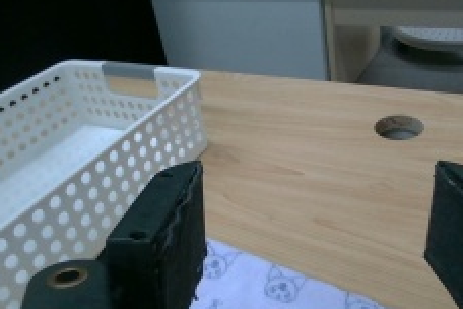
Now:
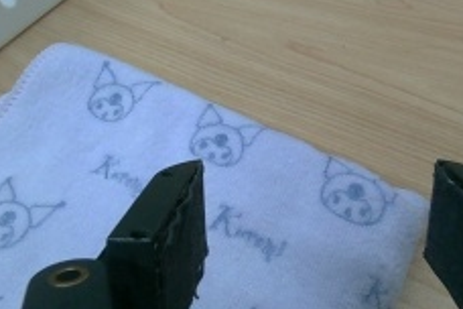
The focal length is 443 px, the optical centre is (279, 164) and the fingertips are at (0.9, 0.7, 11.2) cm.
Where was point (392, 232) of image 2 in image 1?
out of view
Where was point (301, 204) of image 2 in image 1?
out of view
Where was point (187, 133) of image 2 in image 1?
[262, 282]
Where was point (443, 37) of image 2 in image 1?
[415, 209]
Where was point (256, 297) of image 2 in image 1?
out of view
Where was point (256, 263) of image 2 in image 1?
out of view
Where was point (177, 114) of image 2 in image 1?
[254, 272]
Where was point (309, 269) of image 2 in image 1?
out of view
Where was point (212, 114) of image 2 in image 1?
[276, 271]
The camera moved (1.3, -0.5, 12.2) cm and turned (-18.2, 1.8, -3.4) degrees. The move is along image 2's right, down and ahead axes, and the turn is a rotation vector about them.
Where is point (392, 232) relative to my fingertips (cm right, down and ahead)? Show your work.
Match in image 1: out of view, so can't triangulate
Estimated depth ~ 13.8 cm
Right of the camera = (x - centre x) * depth / focal length = (392 - 279) * 13.8 / 443 = 3.5 cm
Down from the camera = (y - centre y) * depth / focal length = (232 - 164) * 13.8 / 443 = 2.1 cm
Offset = (right, down, depth) - fingertips = (3.5, 2.1, 13.8) - (0.9, 0.7, 11.2) = (2.6, 1.4, 2.6) cm
If I closed now, would that point be between the fingertips? no
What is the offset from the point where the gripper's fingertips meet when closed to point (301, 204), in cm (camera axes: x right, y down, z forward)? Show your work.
Match in image 1: out of view, so can't triangulate
Estimated depth ~ 14.3 cm
Right of the camera = (x - centre x) * depth / focal length = (301 - 279) * 14.3 / 443 = 0.7 cm
Down from the camera = (y - centre y) * depth / focal length = (204 - 164) * 14.3 / 443 = 1.3 cm
Offset = (right, down, depth) - fingertips = (0.7, 1.3, 14.3) - (0.9, 0.7, 11.2) = (-0.2, 0.6, 3.1) cm
If I closed now, would that point be between the fingertips? no
